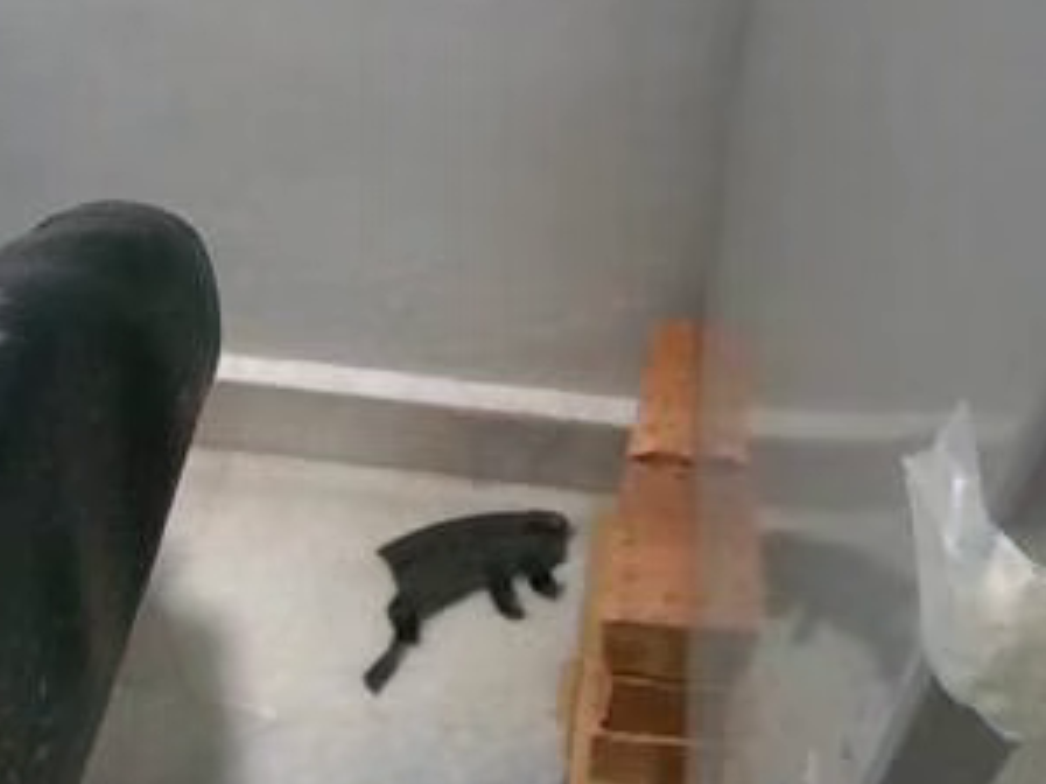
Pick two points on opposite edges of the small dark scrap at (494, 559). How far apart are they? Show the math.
Physical size ≈ 12.8 cm
Edges: (388, 614), (569, 522)
Size in the image = √((569 − 388)² + (614 − 522)²) = 203 px
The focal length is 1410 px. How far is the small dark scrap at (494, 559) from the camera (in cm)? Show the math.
Distance from the camera = focal length × physical size / size in the image = 1410 × 12.8 / 203 = 88.9 cm
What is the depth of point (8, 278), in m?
0.079
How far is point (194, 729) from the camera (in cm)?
83.1
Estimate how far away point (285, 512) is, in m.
0.925
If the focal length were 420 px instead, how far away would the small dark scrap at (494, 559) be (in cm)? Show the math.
Distance from the camera = focal length × physical size / size in the image = 420 × 12.8 / 203 = 26.5 cm
